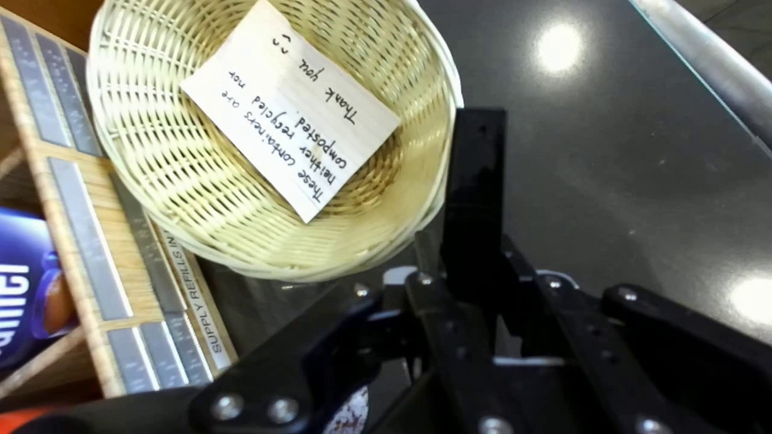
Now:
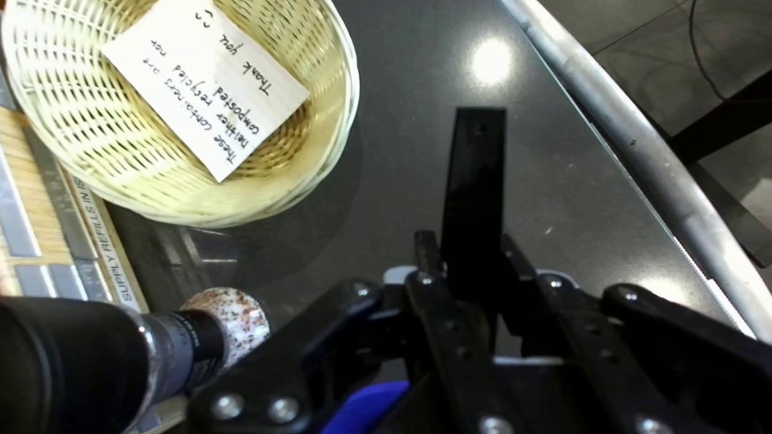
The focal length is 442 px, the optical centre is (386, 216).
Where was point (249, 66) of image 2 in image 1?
[332, 93]
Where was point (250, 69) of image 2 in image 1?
[333, 96]
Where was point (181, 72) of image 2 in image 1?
[260, 104]
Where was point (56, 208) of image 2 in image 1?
[145, 259]
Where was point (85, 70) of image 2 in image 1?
[167, 109]
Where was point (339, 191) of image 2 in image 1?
[437, 227]
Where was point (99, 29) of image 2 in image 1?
[177, 64]
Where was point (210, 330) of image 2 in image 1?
hidden
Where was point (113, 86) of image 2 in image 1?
[193, 123]
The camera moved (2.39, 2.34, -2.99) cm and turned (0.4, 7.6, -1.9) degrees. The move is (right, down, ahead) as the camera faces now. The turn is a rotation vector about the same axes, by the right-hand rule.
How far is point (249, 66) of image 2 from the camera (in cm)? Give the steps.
Match in image 1: (332, 93)
Lens distortion: small
Without the rotation = (332, 93) rotated by (-0.4, -7.6, 1.9) degrees = (276, 91)
Shift in x = 276 − 249 = 27 px
Pixels from centre = 276 − 386 = -110 px
Depth = (focal length × move right − pixels from centre × move ahead) ÷ shift = (442 × 2.39 − (-110) × (-2.99)) ÷ 27 = (1056.38 − 328.9) ÷ 27 = 727.48 ÷ 27 = 26.9 cm
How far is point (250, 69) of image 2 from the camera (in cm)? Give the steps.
Match in image 1: (333, 96)
Lens distortion: small
Without the rotation = (333, 96) rotated by (-0.4, -7.6, 1.9) degrees = (276, 94)
Shift in x = 276 − 250 = 26 px
Pixels from centre = 276 − 386 = -110 px
Depth = (focal length × move right − pixels from centre × move ahead) ÷ shift = (442 × 2.39 − (-110) × (-2.99)) ÷ 26 = (1056.38 − 328.9) ÷ 26 = 727.48 ÷ 26 = 28.0 cm
